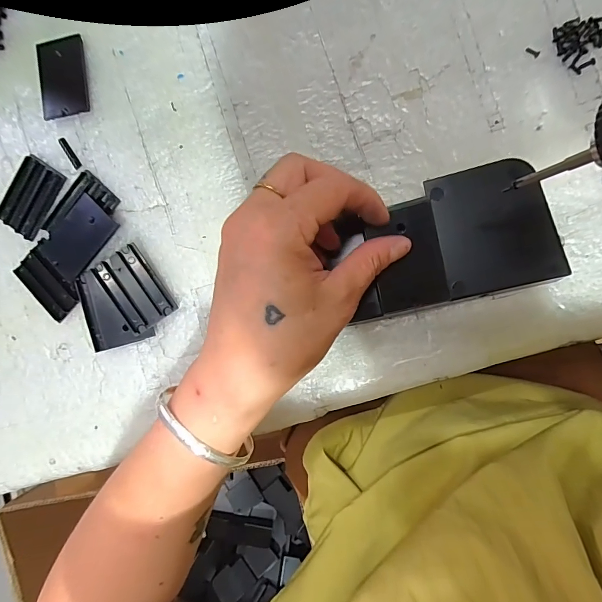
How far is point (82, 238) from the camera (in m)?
0.270
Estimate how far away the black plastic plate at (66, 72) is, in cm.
27.4
